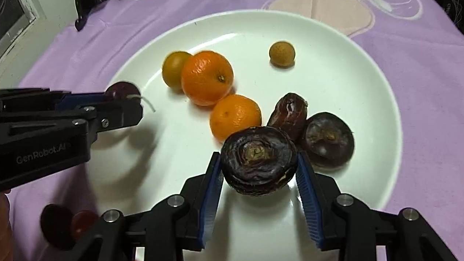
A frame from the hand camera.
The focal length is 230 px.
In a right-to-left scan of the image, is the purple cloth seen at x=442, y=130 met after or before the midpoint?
before
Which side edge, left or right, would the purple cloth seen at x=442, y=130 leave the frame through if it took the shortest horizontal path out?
right
